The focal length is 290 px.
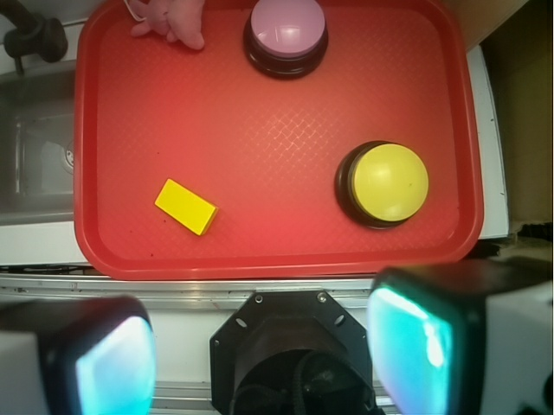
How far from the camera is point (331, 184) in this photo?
337 mm

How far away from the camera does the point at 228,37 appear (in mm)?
346

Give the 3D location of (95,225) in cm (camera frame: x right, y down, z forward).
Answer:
(-19.8, 1.6, 33.0)

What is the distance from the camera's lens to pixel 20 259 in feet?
1.110

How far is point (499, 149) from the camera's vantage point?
349mm

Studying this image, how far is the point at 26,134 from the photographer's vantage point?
0.347 m

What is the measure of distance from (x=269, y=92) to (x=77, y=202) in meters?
0.261

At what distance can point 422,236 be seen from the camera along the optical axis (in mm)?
333

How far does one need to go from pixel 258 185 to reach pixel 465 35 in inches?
12.93

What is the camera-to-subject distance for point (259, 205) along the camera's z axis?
0.334m

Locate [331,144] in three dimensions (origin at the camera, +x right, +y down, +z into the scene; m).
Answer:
(0.082, -0.080, 0.339)

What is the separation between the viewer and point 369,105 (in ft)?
1.126

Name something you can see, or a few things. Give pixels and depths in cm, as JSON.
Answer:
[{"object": "wedge", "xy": [186, 206], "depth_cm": 31.9}]

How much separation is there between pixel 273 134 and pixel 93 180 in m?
0.222

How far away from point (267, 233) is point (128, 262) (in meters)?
0.163
